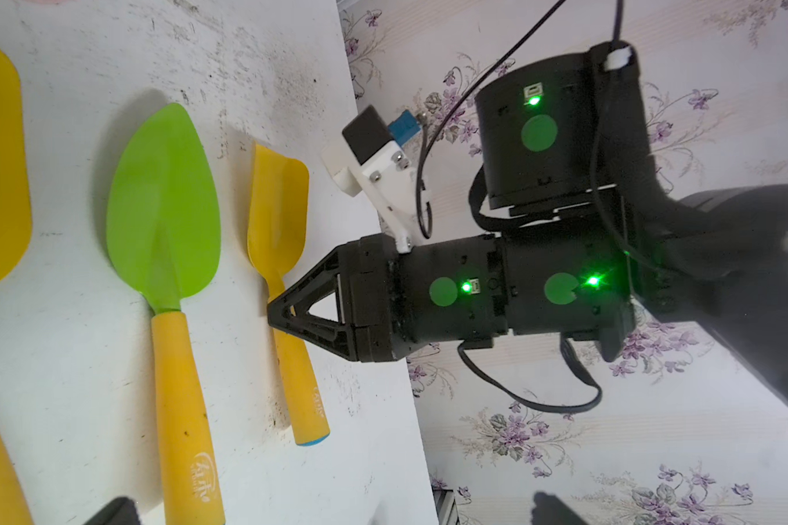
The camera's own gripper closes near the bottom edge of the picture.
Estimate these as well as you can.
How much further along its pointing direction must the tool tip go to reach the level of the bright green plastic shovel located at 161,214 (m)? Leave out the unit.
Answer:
0.147
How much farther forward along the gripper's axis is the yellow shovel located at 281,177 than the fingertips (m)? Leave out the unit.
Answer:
0.243
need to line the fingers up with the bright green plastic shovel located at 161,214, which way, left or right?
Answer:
left
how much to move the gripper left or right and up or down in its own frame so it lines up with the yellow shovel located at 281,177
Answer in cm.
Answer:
4.8 left, 2.8 up
